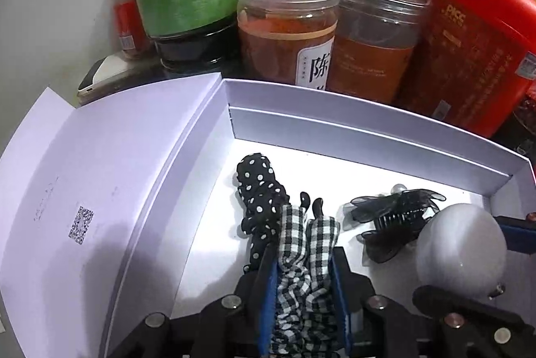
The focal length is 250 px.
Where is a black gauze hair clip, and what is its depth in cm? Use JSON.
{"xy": [391, 216], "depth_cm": 14.1}
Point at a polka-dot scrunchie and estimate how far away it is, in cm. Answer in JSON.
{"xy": [257, 189], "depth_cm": 14.1}
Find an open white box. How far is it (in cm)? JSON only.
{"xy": [355, 126], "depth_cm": 15.5}
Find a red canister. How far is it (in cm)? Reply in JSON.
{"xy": [479, 43], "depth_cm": 11.2}
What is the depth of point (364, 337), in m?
0.064
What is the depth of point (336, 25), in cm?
12.8
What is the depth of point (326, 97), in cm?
14.1
